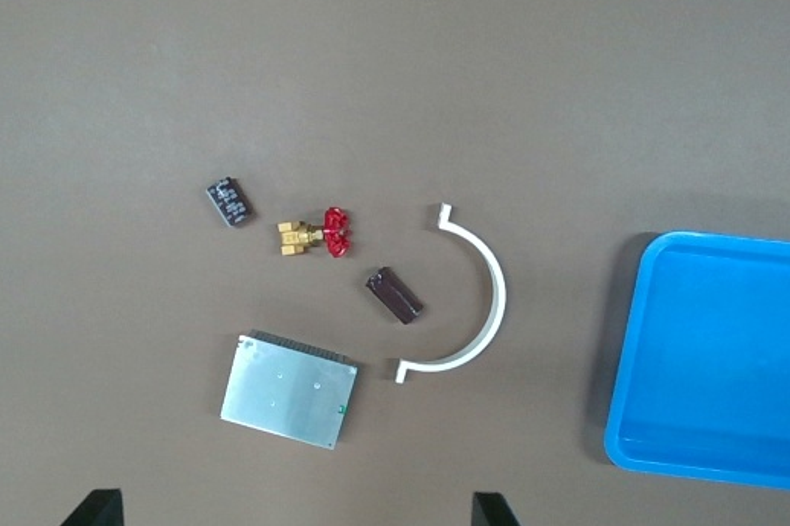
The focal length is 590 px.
the perforated grey metal box at (290, 386) width (real) (inches): 5.1
camera range to the perforated grey metal box at (290, 386) (inches): 25.1
camera depth of the dark brown electrolytic capacitor at (385, 285) (inches): 24.9
